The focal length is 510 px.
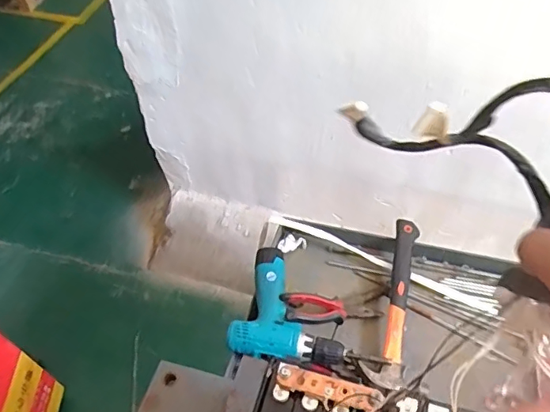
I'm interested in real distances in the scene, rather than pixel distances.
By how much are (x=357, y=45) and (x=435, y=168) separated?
417mm

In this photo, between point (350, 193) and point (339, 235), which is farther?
point (350, 193)

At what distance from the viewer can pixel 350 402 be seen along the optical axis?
509 millimetres

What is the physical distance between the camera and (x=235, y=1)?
4.078 feet

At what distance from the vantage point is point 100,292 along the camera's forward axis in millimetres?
1718

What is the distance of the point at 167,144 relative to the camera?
1.65 metres

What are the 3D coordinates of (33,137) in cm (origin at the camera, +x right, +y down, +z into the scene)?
(-108.0, -30.8, 228.1)

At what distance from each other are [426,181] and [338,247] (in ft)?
1.78

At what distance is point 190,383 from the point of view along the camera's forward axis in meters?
0.72

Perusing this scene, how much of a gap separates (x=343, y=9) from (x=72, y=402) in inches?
53.44

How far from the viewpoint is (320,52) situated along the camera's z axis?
1281 mm

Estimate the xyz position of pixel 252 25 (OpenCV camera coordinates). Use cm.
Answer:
(-5.7, -44.7, 128.3)

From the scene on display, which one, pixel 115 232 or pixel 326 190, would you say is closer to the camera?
pixel 326 190

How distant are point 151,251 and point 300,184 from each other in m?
0.60

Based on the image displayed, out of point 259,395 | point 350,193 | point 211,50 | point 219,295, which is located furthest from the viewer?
point 219,295

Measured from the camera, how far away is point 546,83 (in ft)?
0.91

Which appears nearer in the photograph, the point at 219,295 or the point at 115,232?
the point at 219,295

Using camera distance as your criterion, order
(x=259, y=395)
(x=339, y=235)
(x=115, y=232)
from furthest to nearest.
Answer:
(x=115, y=232)
(x=339, y=235)
(x=259, y=395)

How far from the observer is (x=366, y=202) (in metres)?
1.53

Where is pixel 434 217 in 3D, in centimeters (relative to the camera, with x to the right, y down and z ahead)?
(44.9, 3.2, 146.1)

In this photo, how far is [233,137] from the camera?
158.5 centimetres

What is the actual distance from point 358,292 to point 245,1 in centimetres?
74.7

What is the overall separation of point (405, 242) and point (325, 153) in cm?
57.7
